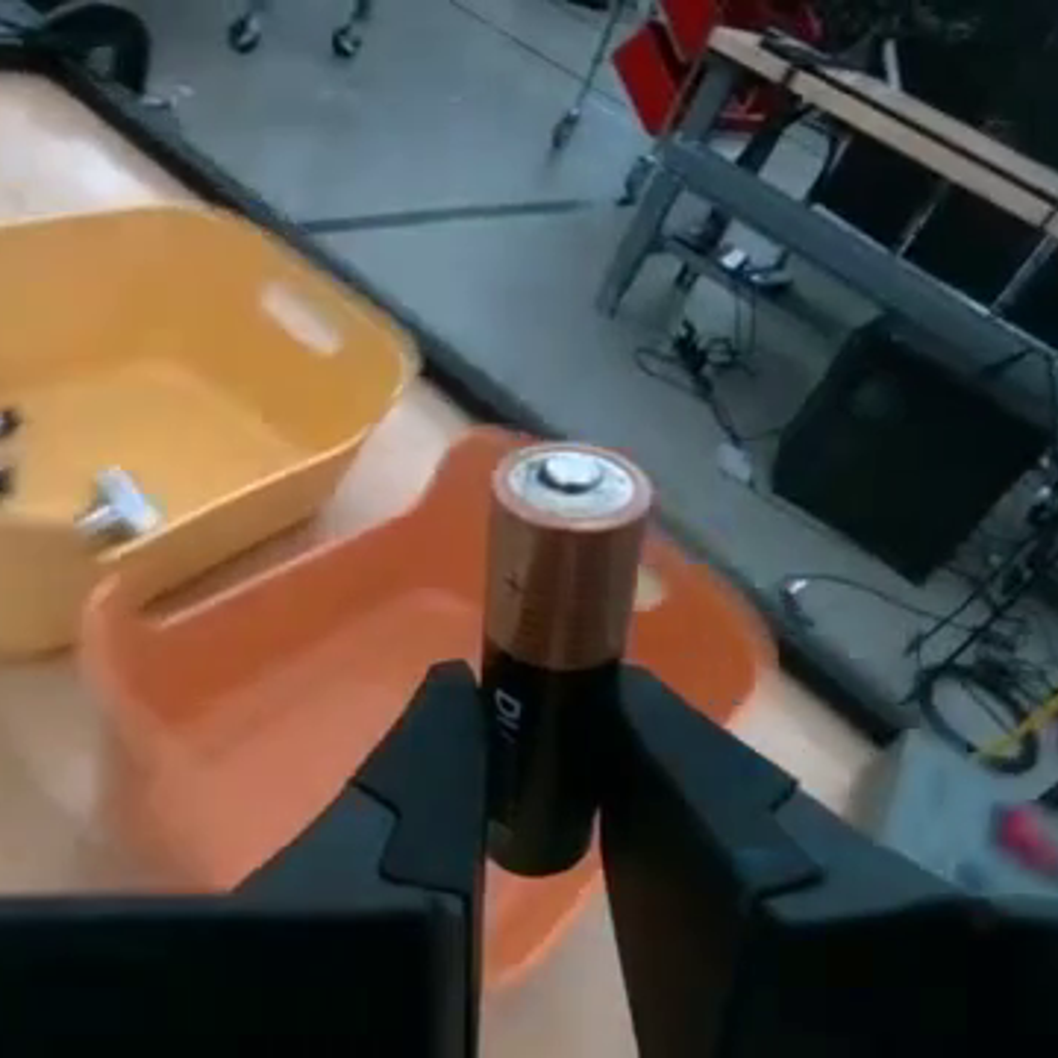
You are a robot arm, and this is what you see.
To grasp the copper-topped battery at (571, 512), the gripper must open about 13mm.
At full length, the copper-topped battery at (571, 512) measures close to 20mm.
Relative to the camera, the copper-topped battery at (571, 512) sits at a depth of 78mm.
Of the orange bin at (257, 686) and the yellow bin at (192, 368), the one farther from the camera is the yellow bin.
